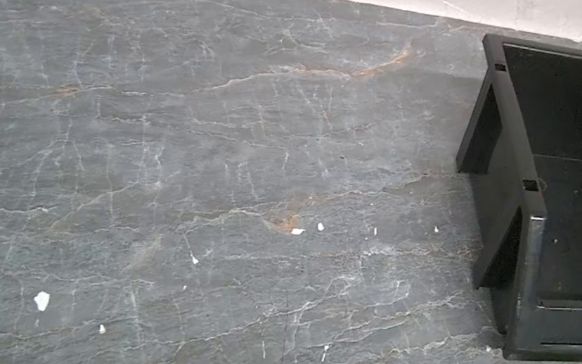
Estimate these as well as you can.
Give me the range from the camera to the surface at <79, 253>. 28 cm.
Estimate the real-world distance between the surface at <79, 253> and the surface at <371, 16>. 31 cm.
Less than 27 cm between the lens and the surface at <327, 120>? No.
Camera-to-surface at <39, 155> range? 33 cm.
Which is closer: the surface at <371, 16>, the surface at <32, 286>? The surface at <32, 286>.
